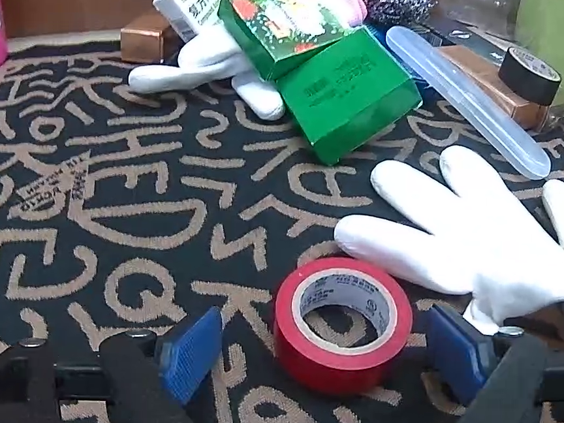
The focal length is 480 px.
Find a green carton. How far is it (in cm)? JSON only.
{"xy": [346, 94], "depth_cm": 23.9}
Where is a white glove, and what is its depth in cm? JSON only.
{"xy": [480, 245], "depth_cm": 19.1}
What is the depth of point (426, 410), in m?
0.15
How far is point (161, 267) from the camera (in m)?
0.18
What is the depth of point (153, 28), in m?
0.29
